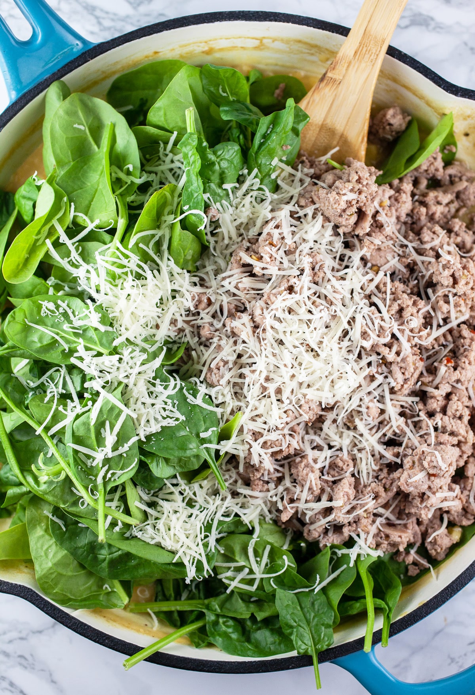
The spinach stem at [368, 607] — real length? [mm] close to 47 millimetres
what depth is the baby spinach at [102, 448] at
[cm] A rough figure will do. Roughly 37 centimetres from the viewpoint.
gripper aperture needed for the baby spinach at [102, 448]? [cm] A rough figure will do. I'd say 4 centimetres.
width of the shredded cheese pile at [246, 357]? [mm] Approximately 183 millimetres.
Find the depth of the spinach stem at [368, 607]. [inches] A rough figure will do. It's roughly 15 inches from the lens.
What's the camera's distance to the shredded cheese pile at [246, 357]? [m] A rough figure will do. 0.39 metres from the camera.
